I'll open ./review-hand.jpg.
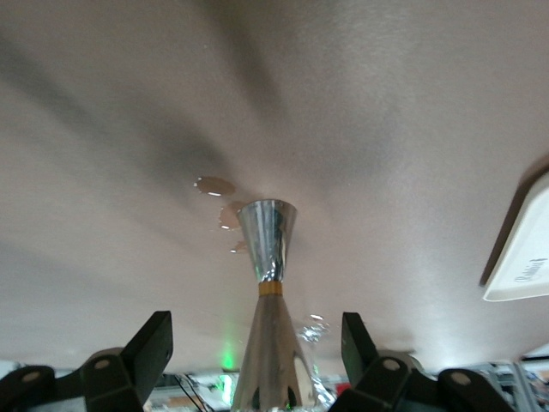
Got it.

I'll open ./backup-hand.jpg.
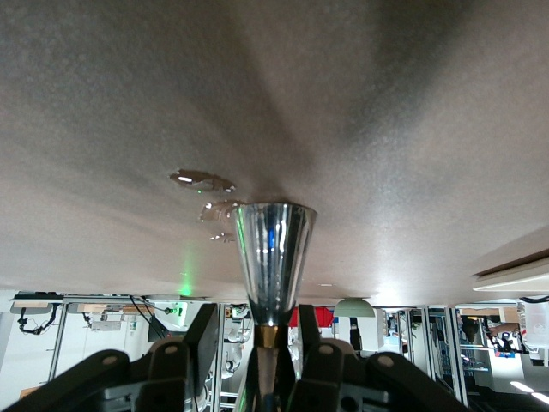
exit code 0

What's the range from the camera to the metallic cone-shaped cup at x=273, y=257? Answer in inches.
5.5

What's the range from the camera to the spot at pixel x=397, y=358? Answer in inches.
4.3

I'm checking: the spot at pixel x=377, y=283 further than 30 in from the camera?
no

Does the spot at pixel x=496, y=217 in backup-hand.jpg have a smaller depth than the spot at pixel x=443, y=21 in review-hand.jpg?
no

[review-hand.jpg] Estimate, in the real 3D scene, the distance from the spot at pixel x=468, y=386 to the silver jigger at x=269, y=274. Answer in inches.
4.9

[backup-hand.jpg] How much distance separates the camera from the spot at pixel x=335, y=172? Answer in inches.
4.1

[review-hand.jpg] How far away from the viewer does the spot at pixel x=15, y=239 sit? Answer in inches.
9.3

